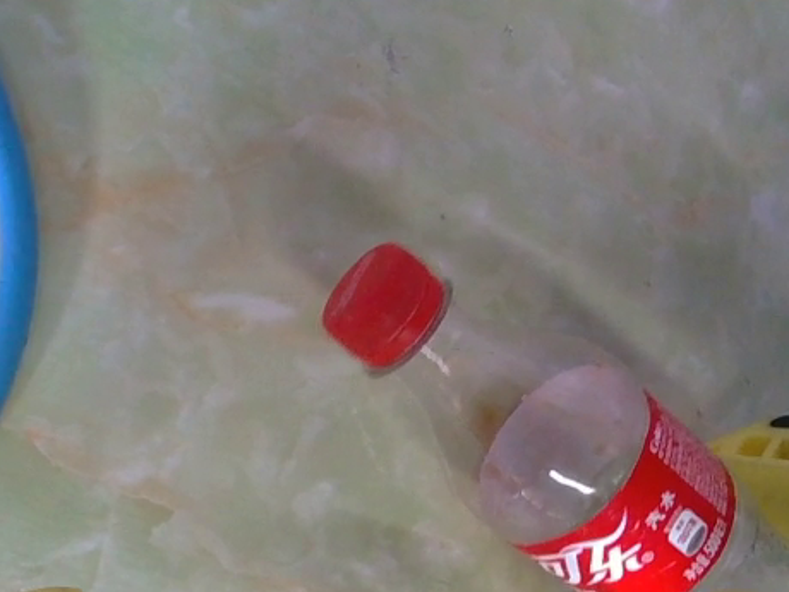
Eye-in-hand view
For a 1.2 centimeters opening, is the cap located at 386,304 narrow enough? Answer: No.
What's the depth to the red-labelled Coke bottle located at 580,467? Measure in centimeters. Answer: 18.3
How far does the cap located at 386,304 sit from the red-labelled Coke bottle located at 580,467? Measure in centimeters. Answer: 7.1
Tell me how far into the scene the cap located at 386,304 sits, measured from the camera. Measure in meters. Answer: 0.160
